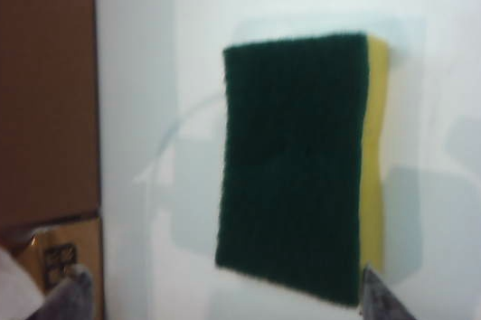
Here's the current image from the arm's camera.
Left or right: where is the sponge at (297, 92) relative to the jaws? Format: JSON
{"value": "right"}
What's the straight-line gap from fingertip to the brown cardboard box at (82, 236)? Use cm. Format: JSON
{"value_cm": 21.6}
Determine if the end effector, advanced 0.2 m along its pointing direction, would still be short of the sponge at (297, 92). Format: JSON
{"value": false}
